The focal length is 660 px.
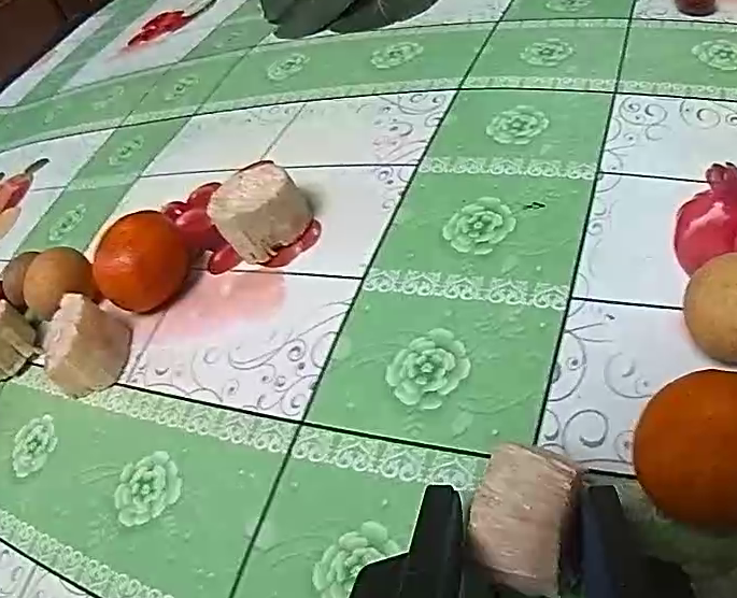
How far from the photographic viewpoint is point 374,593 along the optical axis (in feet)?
0.30

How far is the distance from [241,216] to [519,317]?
0.293 ft

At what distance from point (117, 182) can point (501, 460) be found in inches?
9.38

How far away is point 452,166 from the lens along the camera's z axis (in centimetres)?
21.3

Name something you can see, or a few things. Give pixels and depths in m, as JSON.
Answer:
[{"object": "green-and-white fruit-printed counter", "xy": [481, 115], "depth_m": 0.228}]

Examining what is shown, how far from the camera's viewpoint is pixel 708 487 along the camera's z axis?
4.01 inches

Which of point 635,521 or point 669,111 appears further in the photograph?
point 669,111

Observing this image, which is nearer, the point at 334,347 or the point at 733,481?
the point at 733,481

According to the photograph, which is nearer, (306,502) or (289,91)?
(306,502)

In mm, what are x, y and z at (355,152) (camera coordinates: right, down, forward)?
(-6, -53, 237)

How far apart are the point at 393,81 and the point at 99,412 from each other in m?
0.17

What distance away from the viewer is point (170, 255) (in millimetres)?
206

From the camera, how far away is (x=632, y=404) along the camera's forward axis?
13.8 centimetres

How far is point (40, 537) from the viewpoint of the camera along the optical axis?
0.17 m

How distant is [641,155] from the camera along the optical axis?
0.623 feet

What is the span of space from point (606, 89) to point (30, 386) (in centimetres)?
23.2

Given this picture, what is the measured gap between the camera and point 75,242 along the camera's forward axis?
0.880 ft

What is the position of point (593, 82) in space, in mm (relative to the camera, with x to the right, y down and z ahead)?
(79, -81, 224)
